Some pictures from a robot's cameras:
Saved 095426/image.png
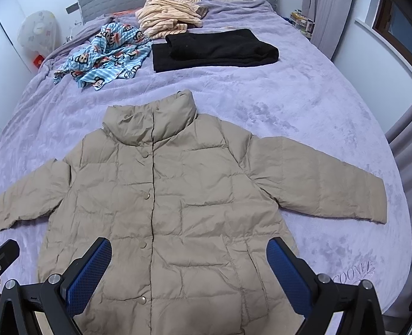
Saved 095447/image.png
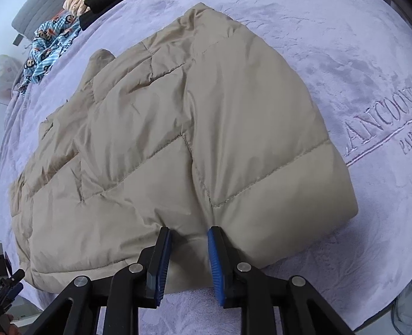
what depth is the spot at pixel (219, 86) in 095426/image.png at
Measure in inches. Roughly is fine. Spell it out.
Twenty-one inches.
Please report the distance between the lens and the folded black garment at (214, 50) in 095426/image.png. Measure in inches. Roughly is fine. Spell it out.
Twenty-four inches.
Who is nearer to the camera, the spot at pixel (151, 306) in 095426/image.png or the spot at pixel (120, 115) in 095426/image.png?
The spot at pixel (151, 306) in 095426/image.png.
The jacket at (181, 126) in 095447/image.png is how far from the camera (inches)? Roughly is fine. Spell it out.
Five inches.
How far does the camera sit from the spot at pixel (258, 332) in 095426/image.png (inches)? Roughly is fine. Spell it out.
Eight inches.
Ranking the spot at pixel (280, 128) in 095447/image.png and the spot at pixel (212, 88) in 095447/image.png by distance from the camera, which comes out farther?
The spot at pixel (212, 88) in 095447/image.png.
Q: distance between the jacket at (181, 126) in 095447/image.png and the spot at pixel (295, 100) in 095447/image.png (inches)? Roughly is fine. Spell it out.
Three inches.
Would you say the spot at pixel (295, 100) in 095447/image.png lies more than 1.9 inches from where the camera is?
Yep.
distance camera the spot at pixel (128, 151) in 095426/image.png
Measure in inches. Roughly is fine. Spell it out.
Sixteen inches.
